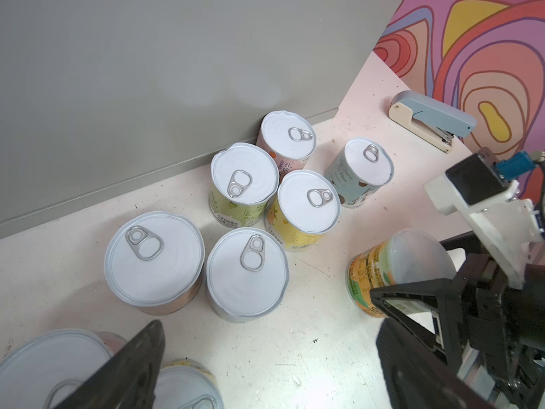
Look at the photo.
<question>Of the spot at pixel <276, 399> and the spot at pixel <429, 282>, which is a longer way from the camera?</question>
<answer>the spot at pixel <276, 399></answer>
<question>Depth reading at the spot at pixel <381, 98>?</question>
<answer>about 50.5 centimeters</answer>
<question>is the spot at pixel <338, 334> nearer to camera compared to the orange-labelled can seen at <400, 263>
(yes/no)</question>
<answer>no</answer>
<question>From this vantage point, how far off is the spot at pixel <232, 123>?</question>
<answer>about 28.0 centimeters</answer>
<question>Guess how far the spot at pixel <477, 36> is from the lens.</question>
<answer>about 47.8 centimeters</answer>
<question>How far does the camera sit from the spot at pixel <193, 307>?</question>
<answer>about 23.7 centimeters</answer>
<question>I need the actual distance from the orange-labelled can seen at <400, 263> to the spot at pixel <338, 334>, not the on-screen one.</question>
<answer>about 10.4 centimeters</answer>
<question>In three-dimensional space, how far apart are the spot at pixel <276, 399> and the spot at pixel <477, 36>?</question>
<answer>about 70.0 centimeters</answer>
